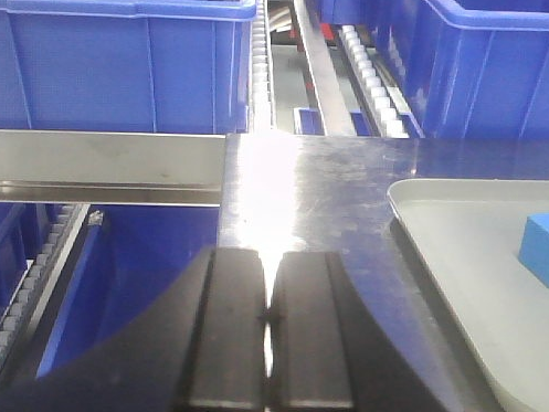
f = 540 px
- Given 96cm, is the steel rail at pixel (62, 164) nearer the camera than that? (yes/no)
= yes
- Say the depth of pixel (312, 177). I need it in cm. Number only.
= 49.8
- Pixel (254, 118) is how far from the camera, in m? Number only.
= 0.677
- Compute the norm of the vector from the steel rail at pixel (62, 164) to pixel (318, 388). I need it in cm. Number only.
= 59.3
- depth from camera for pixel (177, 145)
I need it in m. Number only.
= 0.603
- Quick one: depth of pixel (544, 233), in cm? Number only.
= 36.2
